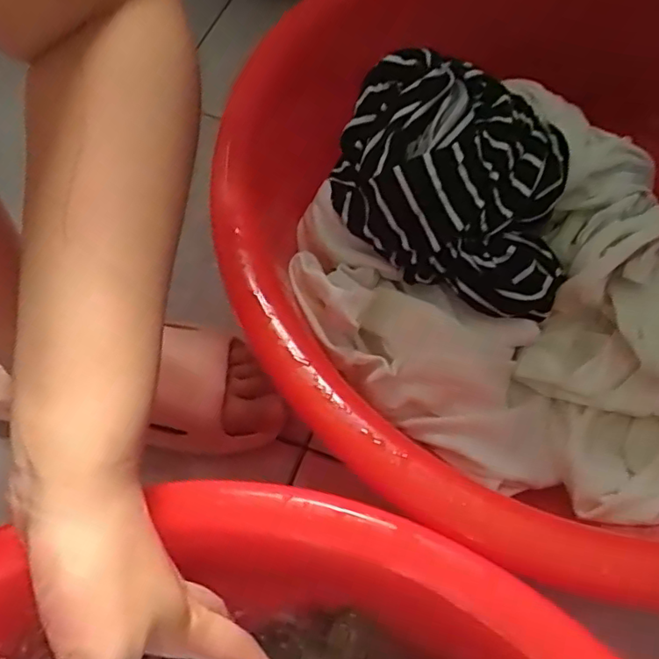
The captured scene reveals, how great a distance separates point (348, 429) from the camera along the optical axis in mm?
310

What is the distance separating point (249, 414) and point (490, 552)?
0.750 ft

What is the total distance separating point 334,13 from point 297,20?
0.253 ft

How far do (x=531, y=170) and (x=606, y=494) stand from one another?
0.730 feet

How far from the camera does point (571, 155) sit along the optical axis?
41.0 centimetres

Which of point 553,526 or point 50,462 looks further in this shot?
point 553,526

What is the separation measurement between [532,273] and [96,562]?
0.326 m

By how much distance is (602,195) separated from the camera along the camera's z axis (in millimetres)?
410

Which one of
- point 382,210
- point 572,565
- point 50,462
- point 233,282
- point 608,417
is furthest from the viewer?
point 608,417

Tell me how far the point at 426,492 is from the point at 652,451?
21.5 centimetres

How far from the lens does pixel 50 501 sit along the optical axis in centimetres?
21.2

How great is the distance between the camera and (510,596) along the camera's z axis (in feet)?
0.864

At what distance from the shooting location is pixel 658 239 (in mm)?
384

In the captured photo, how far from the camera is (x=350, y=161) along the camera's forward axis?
16.28 inches

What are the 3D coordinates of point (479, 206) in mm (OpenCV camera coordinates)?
(96, -79, 373)

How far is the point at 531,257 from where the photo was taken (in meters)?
0.402

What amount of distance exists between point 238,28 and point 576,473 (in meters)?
0.659

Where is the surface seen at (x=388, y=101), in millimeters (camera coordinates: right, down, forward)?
(41, -158, 400)

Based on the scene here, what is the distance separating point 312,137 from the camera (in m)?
0.863

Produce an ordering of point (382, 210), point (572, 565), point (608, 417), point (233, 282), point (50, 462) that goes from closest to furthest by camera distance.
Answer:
point (50, 462) → point (572, 565) → point (233, 282) → point (382, 210) → point (608, 417)

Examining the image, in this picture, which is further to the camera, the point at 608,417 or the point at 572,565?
the point at 608,417

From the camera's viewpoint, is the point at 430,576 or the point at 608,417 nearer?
the point at 430,576

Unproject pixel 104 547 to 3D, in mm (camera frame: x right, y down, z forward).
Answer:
(-81, 79, 211)
